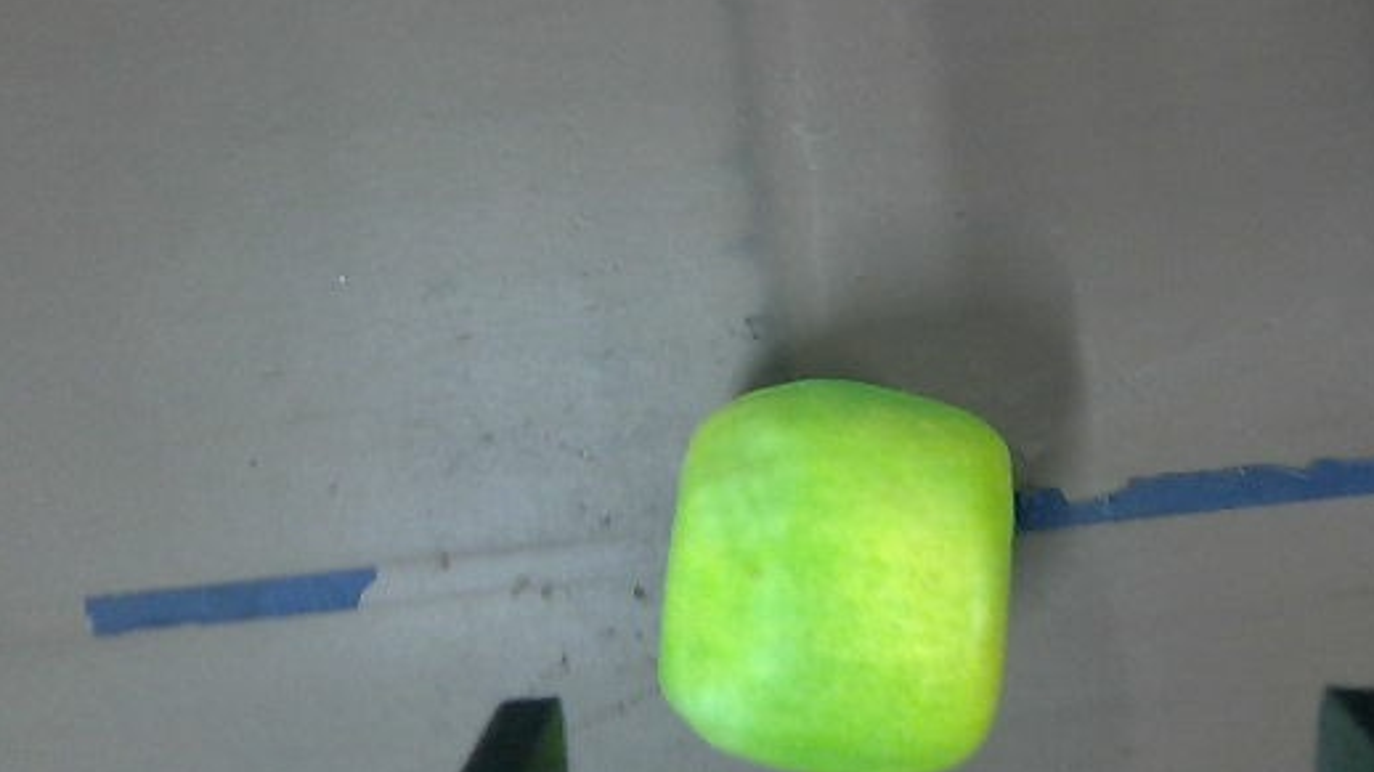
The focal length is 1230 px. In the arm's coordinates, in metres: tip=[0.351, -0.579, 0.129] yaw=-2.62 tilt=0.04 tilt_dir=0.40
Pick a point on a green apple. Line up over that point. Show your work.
Green apple: pixel (834, 608)
Where the gripper would land: (924, 562)
Offset right in the image ≈ -0.016 m
Offset up in the image ≈ -0.008 m
Image right, in the arm's axes = (cos(yaw), sin(yaw)) = (cos(-2.62), sin(-2.62)) = (-0.867, -0.498)
Image up, in the arm's axes = (-sin(yaw), cos(yaw)) = (0.498, -0.867)
Move = offset right × image right + offset up × image up = -0.016 × (-0.867, -0.498) + (-0.008) × (0.498, -0.867) = (0.010, 0.015) m
Goal = tip + move = (0.351, -0.579) + (0.010, 0.015) = (0.361, -0.564) m
Length of the move = √(0.010² + 0.015²) = 0.018 m
Lined up already (within 0.02 m)? 0.018 < 0.02, so yes
